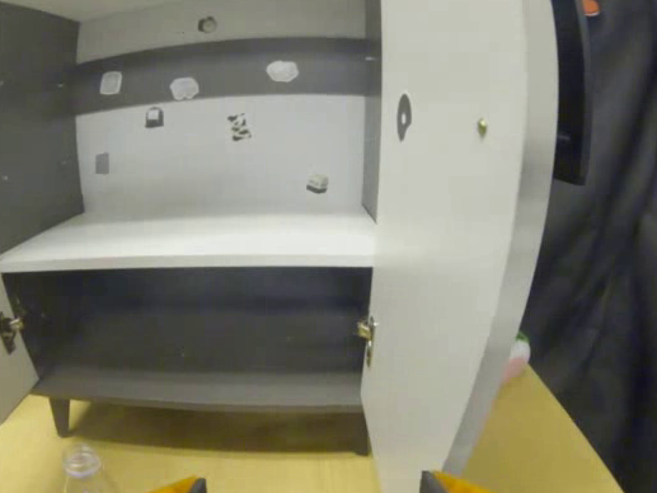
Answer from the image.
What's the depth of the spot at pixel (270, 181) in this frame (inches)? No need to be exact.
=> Roughly 26in from the viewpoint.
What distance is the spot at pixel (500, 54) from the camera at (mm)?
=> 147mm from the camera.
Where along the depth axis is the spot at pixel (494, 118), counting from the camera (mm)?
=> Maybe 161mm.
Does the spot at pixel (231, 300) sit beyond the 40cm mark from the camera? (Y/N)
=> Y
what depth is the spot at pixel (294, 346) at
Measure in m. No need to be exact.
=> It's 0.61m away.
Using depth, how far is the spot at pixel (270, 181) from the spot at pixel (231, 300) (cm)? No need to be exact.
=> The distance is about 25cm.
